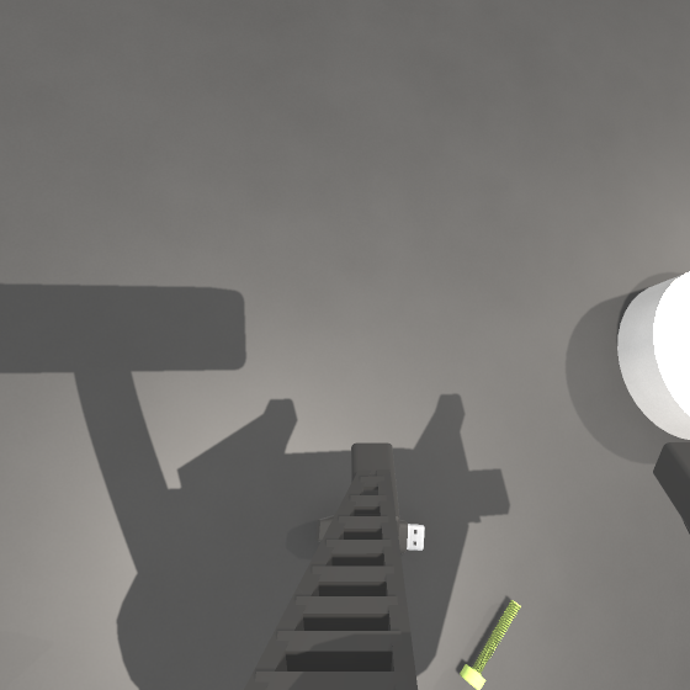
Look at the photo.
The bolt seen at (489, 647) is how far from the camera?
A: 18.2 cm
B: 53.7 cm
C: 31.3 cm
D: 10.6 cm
A
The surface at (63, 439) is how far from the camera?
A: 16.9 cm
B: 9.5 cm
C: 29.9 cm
A
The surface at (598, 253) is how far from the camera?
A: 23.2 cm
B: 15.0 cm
A
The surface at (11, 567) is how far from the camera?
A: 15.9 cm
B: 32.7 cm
A
